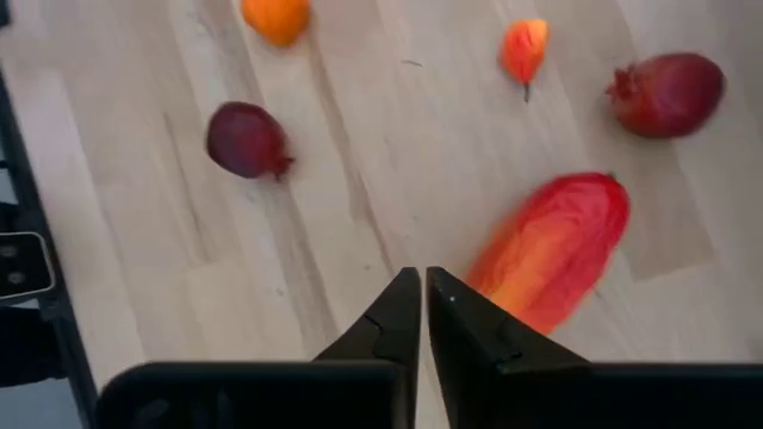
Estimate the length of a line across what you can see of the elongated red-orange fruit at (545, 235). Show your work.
Physical span ≈ 4.9 cm
Edges: (515, 214), (600, 273)
Apparent span = √((600 - 515)² + (273 - 214)²) = 103 px
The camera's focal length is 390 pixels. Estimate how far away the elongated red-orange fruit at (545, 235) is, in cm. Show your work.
Depth = focal length · physical span / apparent span = 390 · 4.9 / 103 = 18.6 cm
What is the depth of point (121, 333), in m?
0.27
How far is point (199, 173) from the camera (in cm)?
26.6
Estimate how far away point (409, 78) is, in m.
0.25
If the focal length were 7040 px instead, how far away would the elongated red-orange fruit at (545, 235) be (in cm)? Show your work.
Depth = focal length · physical span / apparent span = 7040 · 4.9 / 103 = 334.9 cm
